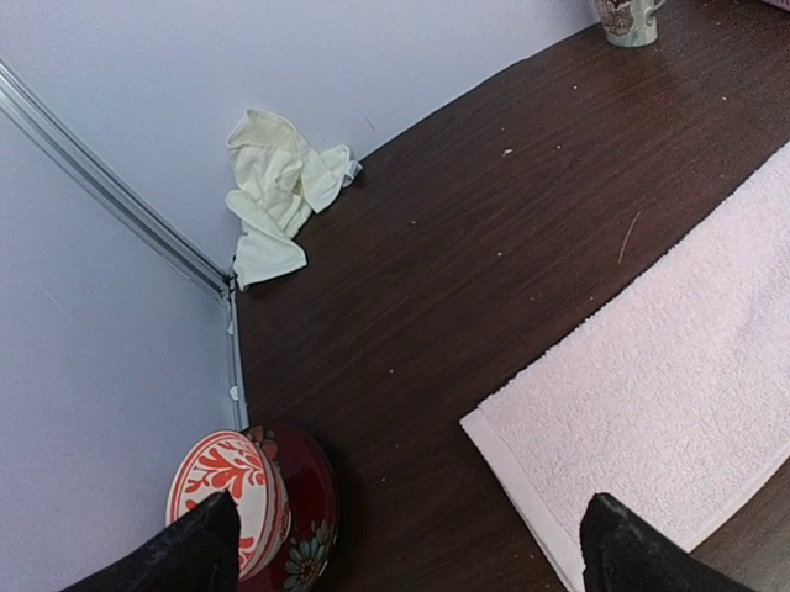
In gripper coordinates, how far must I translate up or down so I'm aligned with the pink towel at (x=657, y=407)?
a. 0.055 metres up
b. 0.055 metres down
b
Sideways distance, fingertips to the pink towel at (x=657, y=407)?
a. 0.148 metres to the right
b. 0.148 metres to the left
a
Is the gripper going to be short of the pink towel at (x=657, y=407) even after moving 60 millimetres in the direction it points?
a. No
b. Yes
b
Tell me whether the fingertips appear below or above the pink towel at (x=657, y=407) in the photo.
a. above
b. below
b
